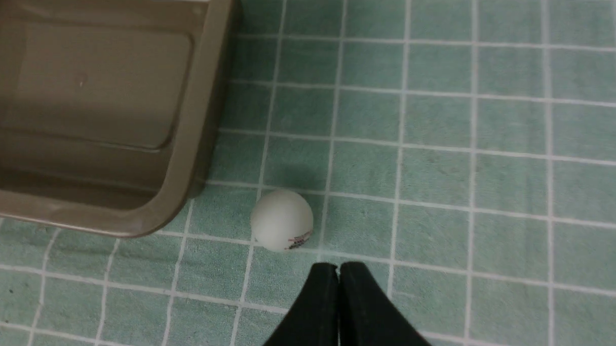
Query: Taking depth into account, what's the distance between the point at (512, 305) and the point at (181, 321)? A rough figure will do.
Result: 22 cm
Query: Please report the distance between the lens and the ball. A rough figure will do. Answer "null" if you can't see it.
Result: 28 cm
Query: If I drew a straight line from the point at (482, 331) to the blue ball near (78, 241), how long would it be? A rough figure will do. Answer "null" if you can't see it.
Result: null
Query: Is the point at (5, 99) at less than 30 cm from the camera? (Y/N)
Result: N
